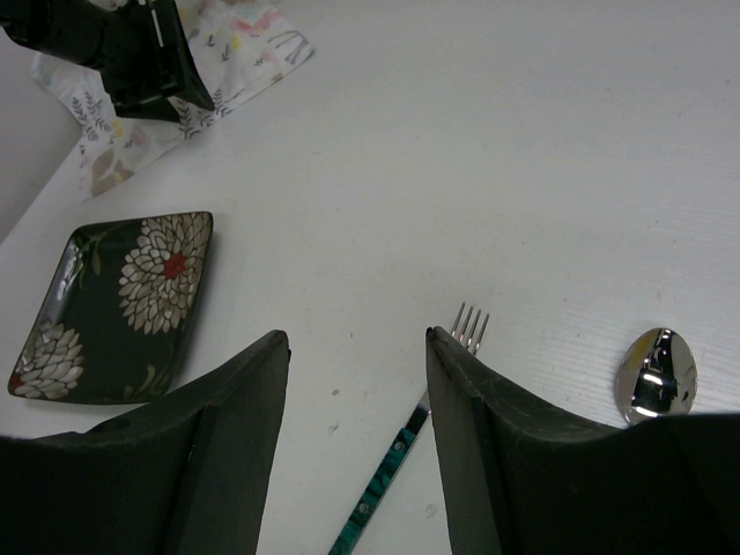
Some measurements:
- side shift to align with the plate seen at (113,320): 25.0 cm to the left
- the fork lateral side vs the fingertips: Right
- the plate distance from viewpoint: 45.0 cm
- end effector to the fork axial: 2.8 cm
